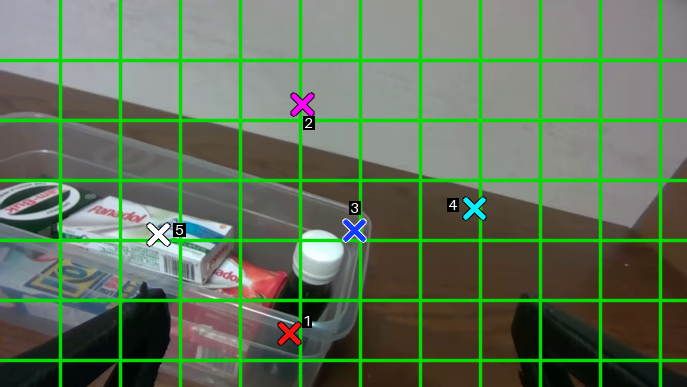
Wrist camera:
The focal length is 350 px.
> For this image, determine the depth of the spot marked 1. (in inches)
About 7.8 in
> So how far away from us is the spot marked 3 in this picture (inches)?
About 11.2 in
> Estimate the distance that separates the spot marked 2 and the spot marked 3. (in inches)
About 13.8 in
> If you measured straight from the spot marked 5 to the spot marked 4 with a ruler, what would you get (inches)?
About 18.4 in
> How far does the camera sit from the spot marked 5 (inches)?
About 10.4 in
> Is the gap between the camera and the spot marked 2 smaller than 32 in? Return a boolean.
True
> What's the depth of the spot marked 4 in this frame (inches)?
About 22.4 in
